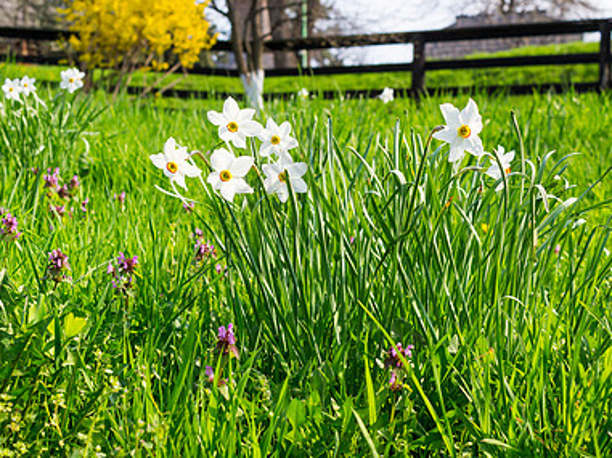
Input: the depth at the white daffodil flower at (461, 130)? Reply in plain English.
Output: In this image, the depth of the white daffodil flower at (461, 130) is roughly 1.052 m.
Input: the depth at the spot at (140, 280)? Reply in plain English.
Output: In this image, the depth of the spot at (140, 280) is roughly 1.160 m.
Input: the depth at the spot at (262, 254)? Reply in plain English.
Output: In this image, the depth of the spot at (262, 254) is roughly 1.099 m.
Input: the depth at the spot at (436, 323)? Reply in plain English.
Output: In this image, the depth of the spot at (436, 323) is roughly 1.086 m.
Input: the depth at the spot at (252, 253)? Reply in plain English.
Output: In this image, the depth of the spot at (252, 253) is roughly 1.095 m.
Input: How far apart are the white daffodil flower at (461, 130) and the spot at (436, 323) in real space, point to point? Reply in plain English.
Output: A straight line from the white daffodil flower at (461, 130) to the spot at (436, 323) would be 0.216 m long.
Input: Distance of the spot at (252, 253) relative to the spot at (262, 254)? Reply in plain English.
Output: Measured in 3D, the distance from the spot at (262, 254) to the spot at (252, 253) is 0.012 m.
